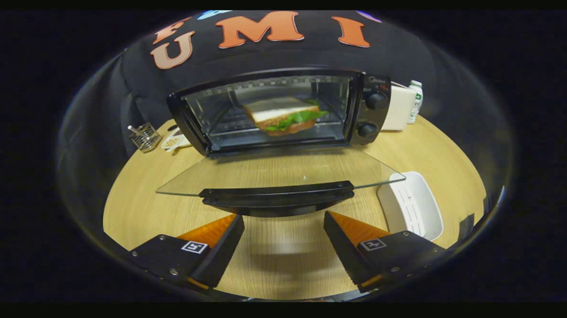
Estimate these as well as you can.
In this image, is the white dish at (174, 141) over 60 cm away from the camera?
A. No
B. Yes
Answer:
A
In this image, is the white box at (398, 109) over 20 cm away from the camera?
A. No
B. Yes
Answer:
B
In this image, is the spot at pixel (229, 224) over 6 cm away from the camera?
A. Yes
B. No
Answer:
A
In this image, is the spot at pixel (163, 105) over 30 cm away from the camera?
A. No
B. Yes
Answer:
B
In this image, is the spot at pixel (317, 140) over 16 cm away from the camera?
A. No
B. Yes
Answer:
B
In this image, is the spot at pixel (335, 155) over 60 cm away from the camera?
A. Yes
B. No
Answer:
B
